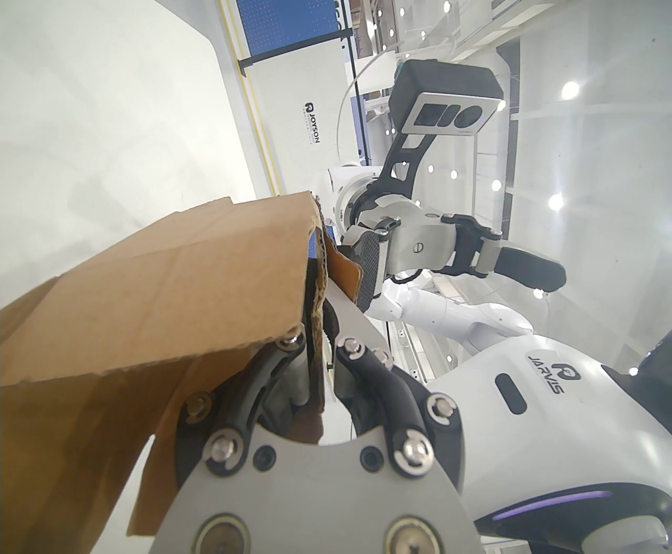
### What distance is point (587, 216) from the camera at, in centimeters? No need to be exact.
Around 339 cm.

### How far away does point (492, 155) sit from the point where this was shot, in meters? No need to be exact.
Around 4.82 m.

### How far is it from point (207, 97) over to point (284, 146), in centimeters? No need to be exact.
Around 267 cm.

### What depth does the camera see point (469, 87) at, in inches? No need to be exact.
Around 6 in.

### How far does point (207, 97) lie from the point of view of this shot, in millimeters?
Around 493 mm.

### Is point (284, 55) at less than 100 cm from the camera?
No.

